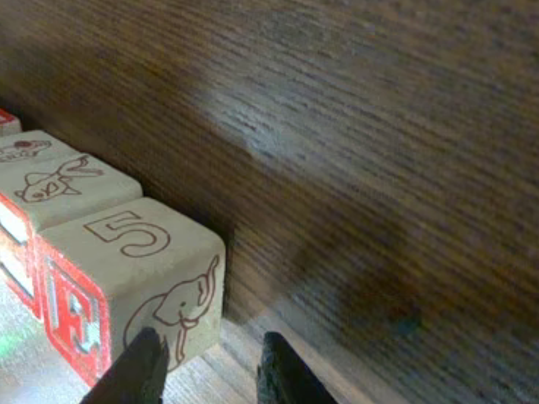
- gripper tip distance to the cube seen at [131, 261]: 2.4 centimeters
